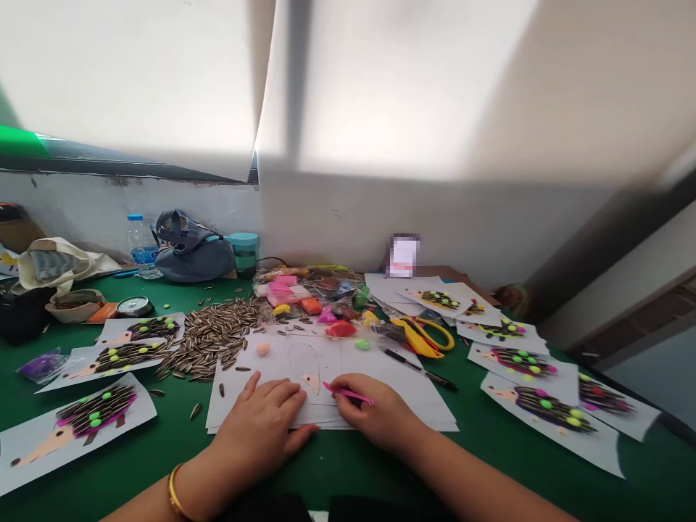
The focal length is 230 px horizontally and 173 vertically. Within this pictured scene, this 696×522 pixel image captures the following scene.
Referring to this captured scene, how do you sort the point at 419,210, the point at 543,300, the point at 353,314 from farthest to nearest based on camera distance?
the point at 543,300, the point at 419,210, the point at 353,314

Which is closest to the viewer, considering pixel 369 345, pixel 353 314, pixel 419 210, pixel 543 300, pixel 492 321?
pixel 369 345

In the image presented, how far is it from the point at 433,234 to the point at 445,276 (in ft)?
0.580

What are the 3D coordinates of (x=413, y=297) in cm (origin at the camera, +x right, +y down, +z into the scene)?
(16.1, 12.4, 63.4)

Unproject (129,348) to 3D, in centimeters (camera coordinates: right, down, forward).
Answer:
(-38.8, 20.8, 34.0)

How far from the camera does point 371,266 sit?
2.559 feet

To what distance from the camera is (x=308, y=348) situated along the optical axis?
1.402 feet

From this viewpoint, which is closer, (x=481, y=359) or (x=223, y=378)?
(x=223, y=378)

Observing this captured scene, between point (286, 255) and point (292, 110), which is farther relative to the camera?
point (286, 255)

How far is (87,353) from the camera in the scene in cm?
31.8

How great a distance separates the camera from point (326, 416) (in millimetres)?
320

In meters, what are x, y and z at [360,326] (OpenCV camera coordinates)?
(0.023, 0.181, 0.490)

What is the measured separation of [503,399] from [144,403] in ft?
1.810

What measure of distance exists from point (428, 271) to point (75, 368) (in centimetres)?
86.9

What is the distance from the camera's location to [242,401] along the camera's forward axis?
0.284 metres

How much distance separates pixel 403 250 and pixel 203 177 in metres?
0.590

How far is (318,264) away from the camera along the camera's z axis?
2.382 ft

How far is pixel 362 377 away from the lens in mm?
331

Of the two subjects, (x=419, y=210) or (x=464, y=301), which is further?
(x=419, y=210)

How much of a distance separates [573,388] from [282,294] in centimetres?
54.8

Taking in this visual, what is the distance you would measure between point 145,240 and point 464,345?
0.818 m

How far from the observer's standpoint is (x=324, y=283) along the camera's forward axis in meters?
0.597

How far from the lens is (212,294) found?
1.737ft
